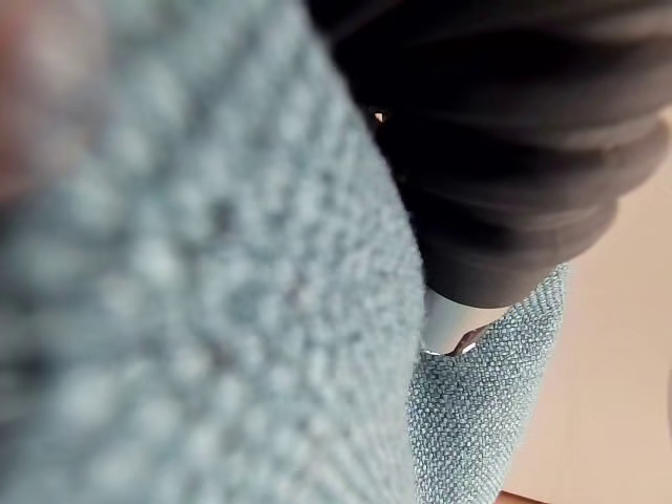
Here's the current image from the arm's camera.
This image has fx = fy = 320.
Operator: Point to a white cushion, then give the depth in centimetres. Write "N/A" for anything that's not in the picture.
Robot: N/A
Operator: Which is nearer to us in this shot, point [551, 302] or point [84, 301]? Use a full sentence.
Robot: When point [551, 302] and point [84, 301] are compared by distance to the camera, the closer is point [84, 301].
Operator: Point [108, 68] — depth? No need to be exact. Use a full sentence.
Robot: The depth of point [108, 68] is 3cm.
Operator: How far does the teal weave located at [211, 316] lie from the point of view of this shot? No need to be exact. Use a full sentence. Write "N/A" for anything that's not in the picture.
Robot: The photo places the teal weave located at [211, 316] at a depth of 4cm.
